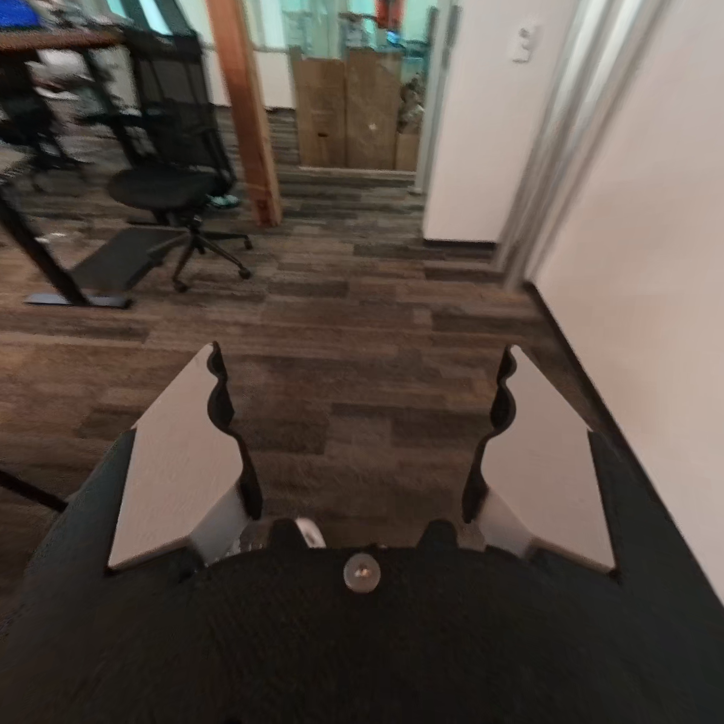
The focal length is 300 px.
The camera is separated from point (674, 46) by one hundred six centimetres.
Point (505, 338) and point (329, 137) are three hundred two centimetres apart.
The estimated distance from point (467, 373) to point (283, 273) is one hundred thirty-four centimetres.
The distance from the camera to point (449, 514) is one hundred five centimetres.
